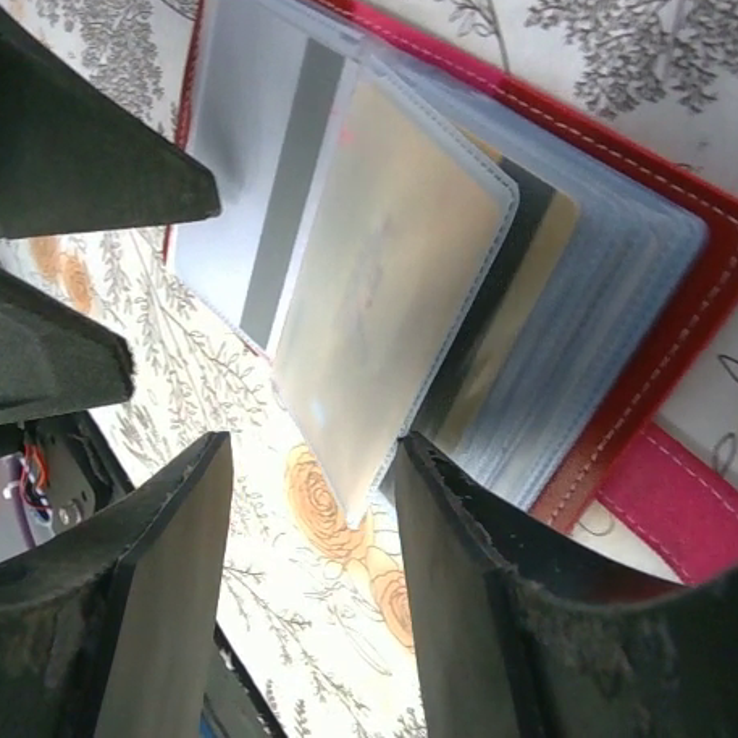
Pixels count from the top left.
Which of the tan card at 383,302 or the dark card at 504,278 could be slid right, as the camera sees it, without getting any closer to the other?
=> the dark card
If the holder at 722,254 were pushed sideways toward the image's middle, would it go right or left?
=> left
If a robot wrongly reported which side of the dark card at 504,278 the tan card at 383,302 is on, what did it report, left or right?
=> right
